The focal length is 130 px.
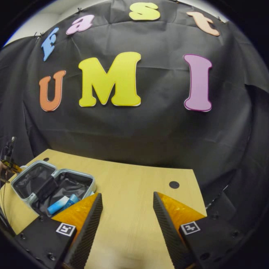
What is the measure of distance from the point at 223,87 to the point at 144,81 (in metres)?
0.433

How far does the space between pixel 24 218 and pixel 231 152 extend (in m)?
1.191

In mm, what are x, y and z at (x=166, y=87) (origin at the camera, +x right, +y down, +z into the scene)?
(165, -276, 629)

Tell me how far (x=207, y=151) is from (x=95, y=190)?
659 millimetres

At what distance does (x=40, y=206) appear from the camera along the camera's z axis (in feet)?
1.227

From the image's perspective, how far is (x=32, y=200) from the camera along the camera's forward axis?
1.153 ft

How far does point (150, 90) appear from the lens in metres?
0.649

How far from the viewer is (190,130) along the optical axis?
2.248ft

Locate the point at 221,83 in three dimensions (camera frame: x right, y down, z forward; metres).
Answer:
(0.462, -0.330, 0.558)

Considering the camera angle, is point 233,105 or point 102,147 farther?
point 102,147

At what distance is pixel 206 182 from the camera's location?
781 mm

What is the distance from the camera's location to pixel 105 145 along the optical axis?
0.812 metres

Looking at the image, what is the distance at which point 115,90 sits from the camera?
67.5 centimetres

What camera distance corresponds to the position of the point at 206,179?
2.535 ft

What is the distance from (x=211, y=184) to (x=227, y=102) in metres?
0.629

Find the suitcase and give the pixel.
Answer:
[52, 187]
